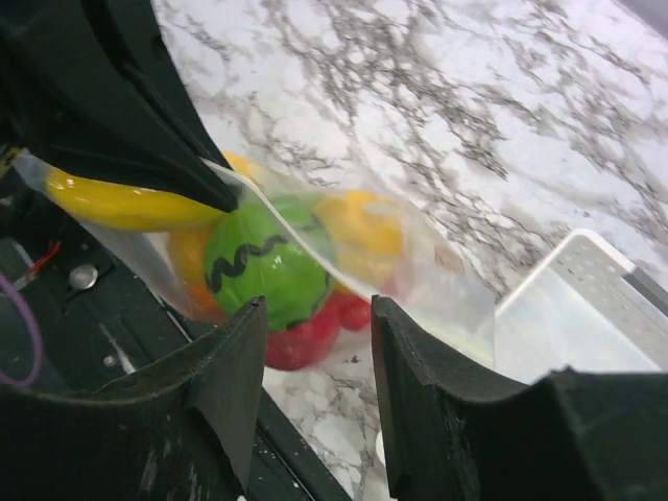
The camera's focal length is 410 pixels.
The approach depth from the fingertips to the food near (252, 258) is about 0.052 m.
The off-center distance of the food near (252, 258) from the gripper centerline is 0.037 m to the left.
